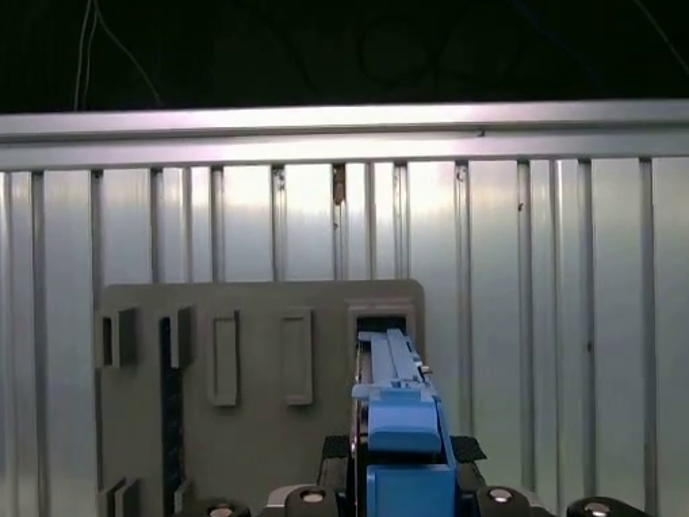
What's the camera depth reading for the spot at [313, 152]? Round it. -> 35 centimetres
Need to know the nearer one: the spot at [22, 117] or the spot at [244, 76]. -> the spot at [22, 117]
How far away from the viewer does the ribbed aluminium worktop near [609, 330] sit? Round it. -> 35 centimetres
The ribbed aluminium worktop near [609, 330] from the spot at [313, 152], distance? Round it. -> 23 centimetres
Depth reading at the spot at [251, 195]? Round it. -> 35 centimetres
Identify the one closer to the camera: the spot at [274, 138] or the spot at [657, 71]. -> the spot at [274, 138]
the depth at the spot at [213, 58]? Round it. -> 118 centimetres
